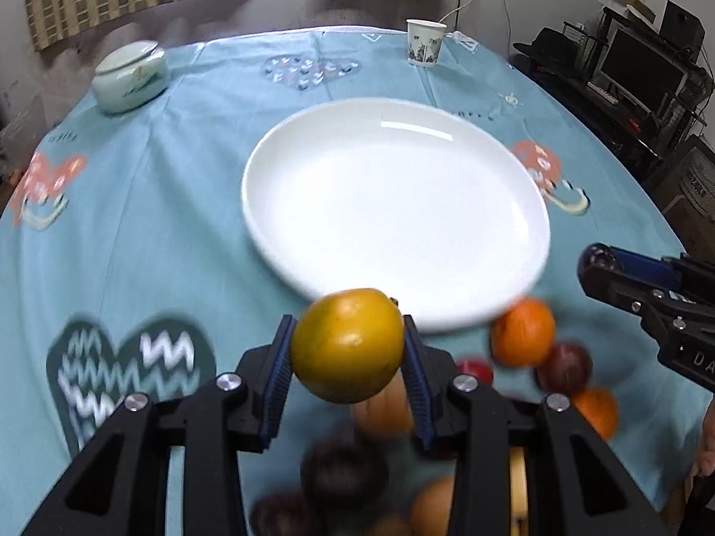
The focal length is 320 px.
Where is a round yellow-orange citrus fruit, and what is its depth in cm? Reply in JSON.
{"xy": [349, 345], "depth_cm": 9.2}
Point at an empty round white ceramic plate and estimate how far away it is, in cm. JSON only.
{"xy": [517, 255], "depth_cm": 22.8}
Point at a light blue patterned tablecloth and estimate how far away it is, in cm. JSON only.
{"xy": [139, 223], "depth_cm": 24.2}
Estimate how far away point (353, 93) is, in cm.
40.8
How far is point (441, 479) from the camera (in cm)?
13.3
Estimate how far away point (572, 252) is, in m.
0.250
